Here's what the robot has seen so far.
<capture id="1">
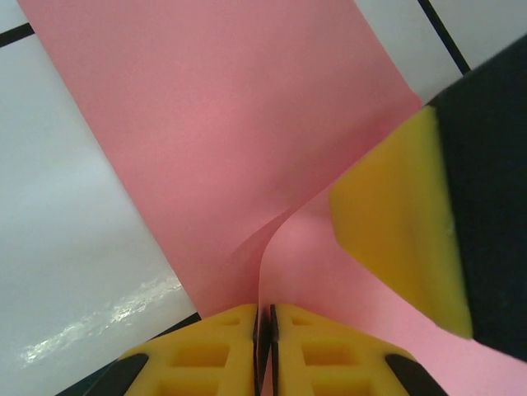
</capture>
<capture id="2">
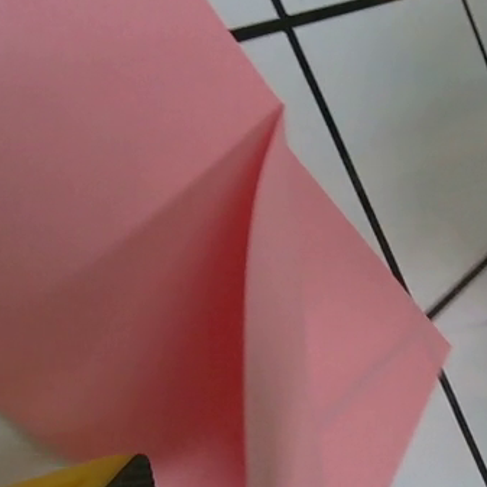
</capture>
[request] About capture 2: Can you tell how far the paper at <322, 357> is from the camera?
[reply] around 16 centimeters
